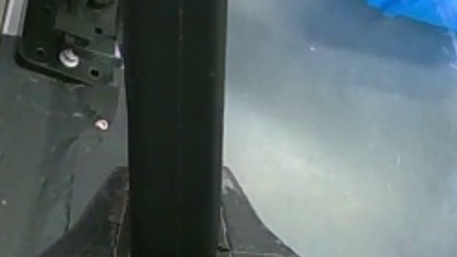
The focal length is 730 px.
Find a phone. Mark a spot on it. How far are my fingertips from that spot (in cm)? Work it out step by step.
Where the fingertips would meet: pixel (174, 185), depth ≈ 14.9 cm
Phone: pixel (176, 17), depth ≈ 8.9 cm
Forward = object depth - fingertip depth = 8.9 - 14.9 = -6.0 cm
Right of the fingertips ≈ 0.0 cm
Down from the fingertips ≈ -2.8 cm
Distance = √(forward² + right² + down²) = √((-6.0)² + 0.0² + (-2.8)²) = 6.6 cm
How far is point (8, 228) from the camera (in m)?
0.412
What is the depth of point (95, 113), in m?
0.488
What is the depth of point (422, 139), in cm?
69.2
